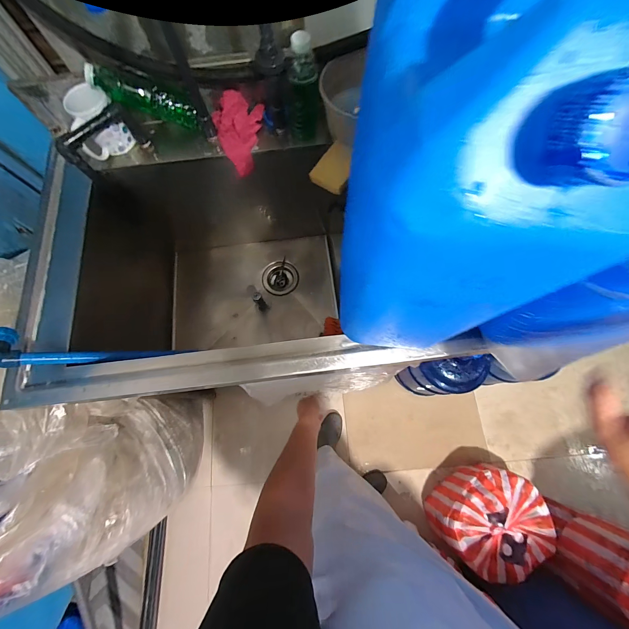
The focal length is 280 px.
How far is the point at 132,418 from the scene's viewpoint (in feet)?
2.524

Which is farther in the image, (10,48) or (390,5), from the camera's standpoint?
(10,48)

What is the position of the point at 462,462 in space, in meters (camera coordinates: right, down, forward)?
(0.630, 0.630, 1.195)

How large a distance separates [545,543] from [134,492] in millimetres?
1284

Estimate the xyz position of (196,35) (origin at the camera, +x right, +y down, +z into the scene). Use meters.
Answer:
(-0.260, -0.615, 0.618)

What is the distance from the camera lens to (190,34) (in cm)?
61.3

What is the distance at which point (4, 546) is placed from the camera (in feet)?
1.568

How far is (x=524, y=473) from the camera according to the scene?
120.3cm

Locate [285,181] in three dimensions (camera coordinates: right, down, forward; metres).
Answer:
(-0.097, -0.444, 0.936)

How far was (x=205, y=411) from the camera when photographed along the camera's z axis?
126.1 cm

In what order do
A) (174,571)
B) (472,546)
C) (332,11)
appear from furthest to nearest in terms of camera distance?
(174,571), (472,546), (332,11)

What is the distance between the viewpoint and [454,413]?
1.252 metres

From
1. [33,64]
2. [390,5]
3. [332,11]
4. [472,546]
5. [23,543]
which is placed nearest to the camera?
[390,5]

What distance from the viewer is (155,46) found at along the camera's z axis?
24.93 inches

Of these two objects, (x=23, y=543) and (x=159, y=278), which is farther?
(x=159, y=278)

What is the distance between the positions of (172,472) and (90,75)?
0.946 m

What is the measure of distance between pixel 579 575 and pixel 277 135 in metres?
1.548

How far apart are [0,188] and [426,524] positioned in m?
1.730

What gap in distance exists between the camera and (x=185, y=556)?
3.698 feet

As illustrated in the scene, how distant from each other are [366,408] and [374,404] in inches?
1.64

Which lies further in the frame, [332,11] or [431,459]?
[431,459]

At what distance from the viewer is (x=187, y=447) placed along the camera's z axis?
0.929 meters

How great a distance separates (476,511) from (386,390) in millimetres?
506
